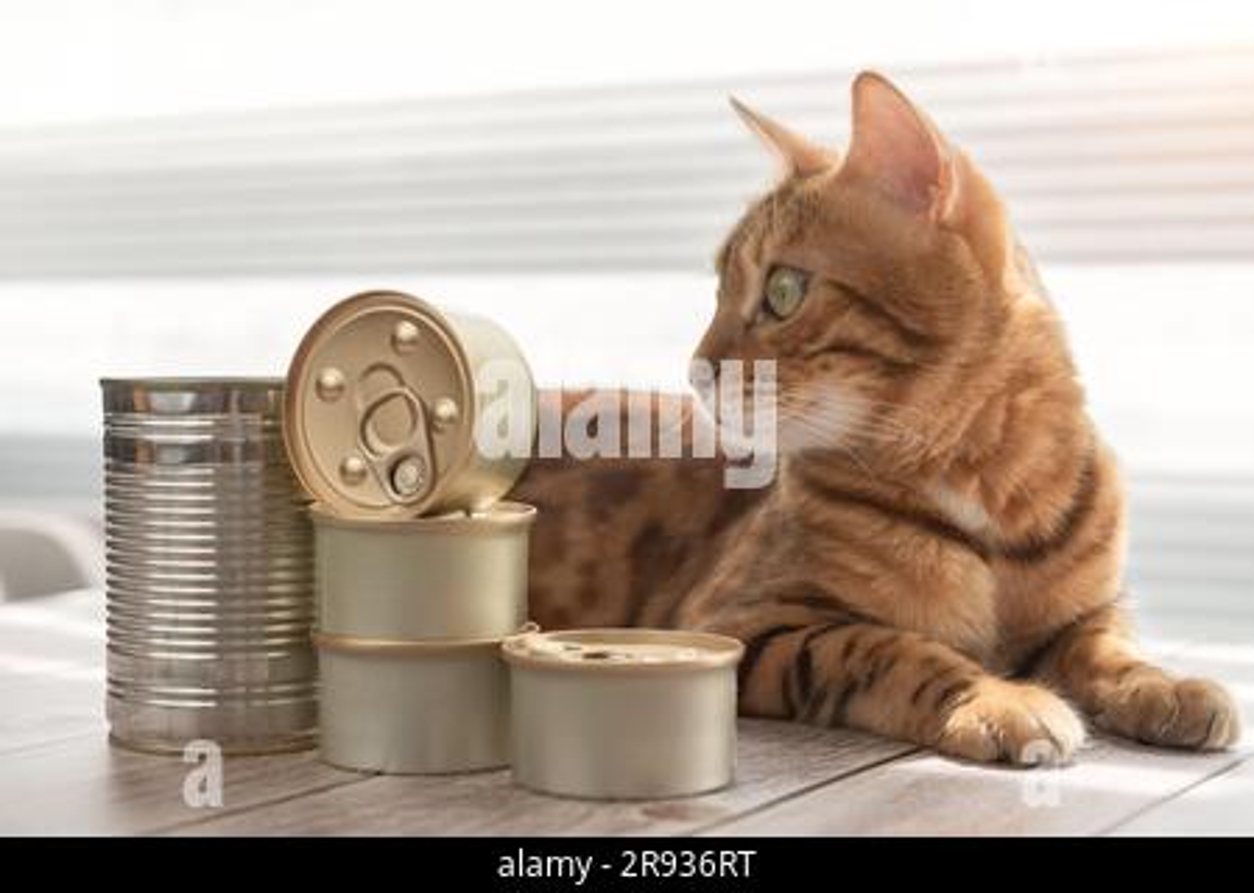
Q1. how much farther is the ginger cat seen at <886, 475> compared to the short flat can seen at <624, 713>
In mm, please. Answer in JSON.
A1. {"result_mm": 163}

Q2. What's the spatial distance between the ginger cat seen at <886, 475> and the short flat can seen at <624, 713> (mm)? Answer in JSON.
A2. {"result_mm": 201}

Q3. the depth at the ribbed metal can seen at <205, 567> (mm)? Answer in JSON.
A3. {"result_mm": 847}

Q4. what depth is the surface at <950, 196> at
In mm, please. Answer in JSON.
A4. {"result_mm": 961}

